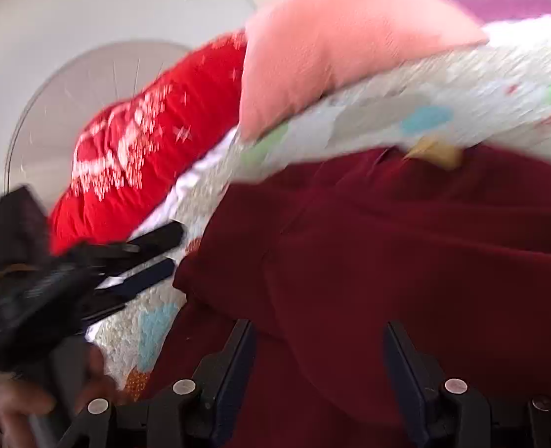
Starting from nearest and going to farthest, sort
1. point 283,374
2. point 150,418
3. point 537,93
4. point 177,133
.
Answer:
point 150,418 < point 283,374 < point 537,93 < point 177,133

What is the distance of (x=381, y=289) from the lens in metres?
0.164

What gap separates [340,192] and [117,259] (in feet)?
0.574

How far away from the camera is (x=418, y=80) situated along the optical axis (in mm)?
326

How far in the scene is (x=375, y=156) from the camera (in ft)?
0.822

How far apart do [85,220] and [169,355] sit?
406 millimetres

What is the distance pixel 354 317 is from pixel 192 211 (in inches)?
13.90

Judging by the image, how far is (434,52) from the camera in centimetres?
33.8

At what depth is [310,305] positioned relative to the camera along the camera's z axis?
0.612 ft

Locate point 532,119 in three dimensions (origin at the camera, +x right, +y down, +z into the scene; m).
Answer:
(0.212, -0.096, 0.179)

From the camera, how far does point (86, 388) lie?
0.500ft

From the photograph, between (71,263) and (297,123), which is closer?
(71,263)

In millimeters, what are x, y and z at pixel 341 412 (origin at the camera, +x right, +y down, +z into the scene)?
(32, 98, 134)

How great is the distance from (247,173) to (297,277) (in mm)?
253

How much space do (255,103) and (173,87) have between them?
275 mm

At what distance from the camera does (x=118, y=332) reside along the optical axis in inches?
14.10

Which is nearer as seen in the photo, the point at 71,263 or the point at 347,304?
the point at 71,263

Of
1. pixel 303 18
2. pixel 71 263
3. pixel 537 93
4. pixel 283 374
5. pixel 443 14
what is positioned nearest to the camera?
pixel 71 263

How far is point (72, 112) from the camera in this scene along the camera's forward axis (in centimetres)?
120.6

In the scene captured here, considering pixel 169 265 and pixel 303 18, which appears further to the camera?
pixel 303 18

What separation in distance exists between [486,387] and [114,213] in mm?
614

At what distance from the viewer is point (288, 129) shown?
1.414 feet

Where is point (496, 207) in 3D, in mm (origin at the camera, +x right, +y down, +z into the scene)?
(133, -13, 150)
